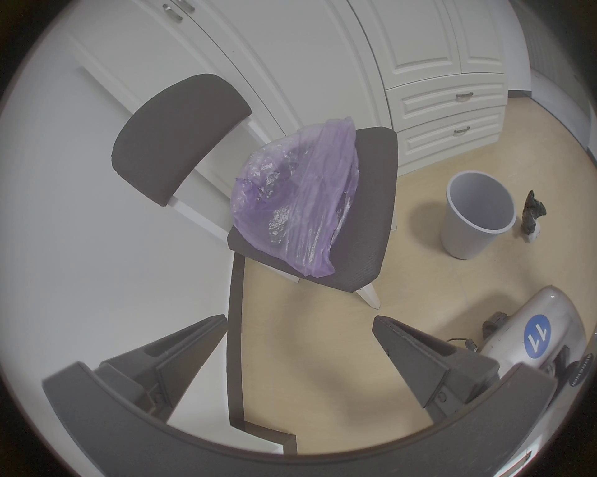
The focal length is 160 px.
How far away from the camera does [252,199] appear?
34.3 centimetres

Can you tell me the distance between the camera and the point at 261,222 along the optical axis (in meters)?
0.245

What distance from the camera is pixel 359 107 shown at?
1.481 ft

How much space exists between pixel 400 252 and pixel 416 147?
49.4cm

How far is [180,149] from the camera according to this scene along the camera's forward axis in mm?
283

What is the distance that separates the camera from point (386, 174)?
24.6 cm

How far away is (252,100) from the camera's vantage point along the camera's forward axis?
41.7 cm

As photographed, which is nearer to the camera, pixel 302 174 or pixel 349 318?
pixel 302 174

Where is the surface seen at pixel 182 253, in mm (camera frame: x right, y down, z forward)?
(-531, 67, 645)

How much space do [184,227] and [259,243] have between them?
26.53 inches

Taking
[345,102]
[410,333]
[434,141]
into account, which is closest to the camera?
[410,333]

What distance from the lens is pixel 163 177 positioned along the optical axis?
10.60 inches

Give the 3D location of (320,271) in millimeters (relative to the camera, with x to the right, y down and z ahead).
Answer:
(26, 38, 182)

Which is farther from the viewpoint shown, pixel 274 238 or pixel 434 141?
pixel 434 141

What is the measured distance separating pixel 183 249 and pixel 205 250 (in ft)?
0.425

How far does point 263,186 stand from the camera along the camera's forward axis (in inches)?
14.64

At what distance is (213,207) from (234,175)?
0.339 metres

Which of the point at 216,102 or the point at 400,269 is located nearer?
the point at 216,102

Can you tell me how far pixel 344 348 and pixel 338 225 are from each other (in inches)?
20.51

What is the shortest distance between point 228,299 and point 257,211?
0.700m

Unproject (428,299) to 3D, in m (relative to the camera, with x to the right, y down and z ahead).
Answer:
(0.453, 0.208, 0.440)

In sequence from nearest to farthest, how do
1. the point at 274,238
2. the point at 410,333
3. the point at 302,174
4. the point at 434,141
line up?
the point at 410,333 → the point at 274,238 → the point at 302,174 → the point at 434,141

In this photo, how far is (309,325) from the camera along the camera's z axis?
24.13 inches
